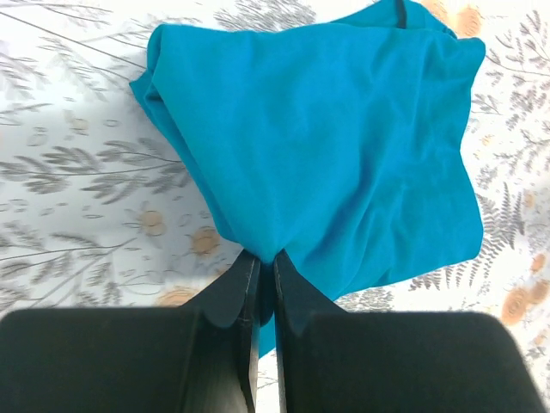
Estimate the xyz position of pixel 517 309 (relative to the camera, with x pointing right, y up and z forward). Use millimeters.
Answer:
(282, -112, 376)

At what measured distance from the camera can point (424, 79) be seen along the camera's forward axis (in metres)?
0.253

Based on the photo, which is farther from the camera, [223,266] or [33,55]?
[223,266]

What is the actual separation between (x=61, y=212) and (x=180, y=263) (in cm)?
7.7

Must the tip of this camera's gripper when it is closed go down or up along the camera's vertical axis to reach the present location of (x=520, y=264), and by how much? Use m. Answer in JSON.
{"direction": "down", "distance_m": 0.042}

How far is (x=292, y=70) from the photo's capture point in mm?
203

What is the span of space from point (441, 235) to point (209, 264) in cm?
19.2

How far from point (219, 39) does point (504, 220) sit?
1.058ft

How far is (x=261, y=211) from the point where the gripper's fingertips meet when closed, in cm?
2.3

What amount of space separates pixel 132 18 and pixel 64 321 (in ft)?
0.670

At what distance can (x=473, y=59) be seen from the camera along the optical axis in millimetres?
263

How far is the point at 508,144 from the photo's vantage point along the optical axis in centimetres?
31.7

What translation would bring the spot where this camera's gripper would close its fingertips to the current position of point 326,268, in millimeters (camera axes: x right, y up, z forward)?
(36, -17, 51)

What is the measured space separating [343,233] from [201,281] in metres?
0.102

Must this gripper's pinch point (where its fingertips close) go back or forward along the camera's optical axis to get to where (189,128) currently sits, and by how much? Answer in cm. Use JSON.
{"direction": "forward", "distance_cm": 2.2}

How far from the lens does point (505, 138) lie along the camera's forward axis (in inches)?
12.38

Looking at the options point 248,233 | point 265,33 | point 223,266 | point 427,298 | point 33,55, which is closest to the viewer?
point 248,233

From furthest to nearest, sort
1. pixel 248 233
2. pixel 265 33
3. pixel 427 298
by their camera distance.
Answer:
1. pixel 427 298
2. pixel 265 33
3. pixel 248 233

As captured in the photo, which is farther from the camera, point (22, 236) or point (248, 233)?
point (22, 236)

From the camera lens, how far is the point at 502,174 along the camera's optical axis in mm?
322

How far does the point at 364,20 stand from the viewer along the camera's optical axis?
0.770 ft

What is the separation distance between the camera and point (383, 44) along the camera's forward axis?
0.765 feet

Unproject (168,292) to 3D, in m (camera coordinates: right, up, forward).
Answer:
(-0.068, -0.056, 0.227)

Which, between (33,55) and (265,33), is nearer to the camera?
(33,55)

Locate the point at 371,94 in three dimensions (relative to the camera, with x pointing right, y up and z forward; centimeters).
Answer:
(7.1, 7.9, 23.1)

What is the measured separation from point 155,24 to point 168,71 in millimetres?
41

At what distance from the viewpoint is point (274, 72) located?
0.657ft
